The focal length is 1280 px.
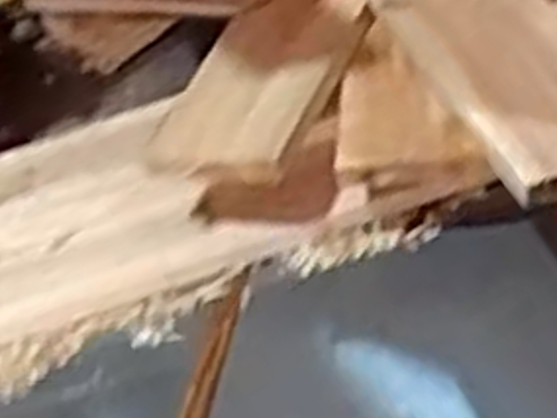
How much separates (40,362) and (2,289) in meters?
0.051

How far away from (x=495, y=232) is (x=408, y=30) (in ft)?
0.402

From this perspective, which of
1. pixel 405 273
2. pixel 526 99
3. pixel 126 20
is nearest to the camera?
pixel 526 99

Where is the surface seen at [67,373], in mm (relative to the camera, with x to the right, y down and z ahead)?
(-110, 87, 704)

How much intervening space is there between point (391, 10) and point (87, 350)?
0.249m

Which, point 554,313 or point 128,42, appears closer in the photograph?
point 554,313

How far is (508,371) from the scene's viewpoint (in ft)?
2.127

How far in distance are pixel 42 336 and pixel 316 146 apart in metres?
0.182

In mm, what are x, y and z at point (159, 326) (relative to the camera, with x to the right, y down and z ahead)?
(-63, 63, 714)

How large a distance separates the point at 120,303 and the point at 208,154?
0.102 meters

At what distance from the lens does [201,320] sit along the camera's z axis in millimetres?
709

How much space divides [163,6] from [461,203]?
0.900 ft

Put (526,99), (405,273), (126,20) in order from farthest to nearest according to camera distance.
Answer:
(126,20), (405,273), (526,99)

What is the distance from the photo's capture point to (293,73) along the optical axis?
0.720 meters

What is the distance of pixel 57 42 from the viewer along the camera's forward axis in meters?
0.917

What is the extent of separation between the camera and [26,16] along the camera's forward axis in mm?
905

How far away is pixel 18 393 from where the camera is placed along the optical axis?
0.704 metres

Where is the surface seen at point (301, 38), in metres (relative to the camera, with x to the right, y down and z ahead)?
(0.013, -0.100, 0.750)

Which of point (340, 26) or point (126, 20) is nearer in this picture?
point (340, 26)

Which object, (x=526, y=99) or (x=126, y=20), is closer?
(x=526, y=99)

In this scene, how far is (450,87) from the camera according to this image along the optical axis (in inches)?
26.87

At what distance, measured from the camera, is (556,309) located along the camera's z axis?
26.03 inches

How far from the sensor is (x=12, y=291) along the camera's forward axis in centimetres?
73.3
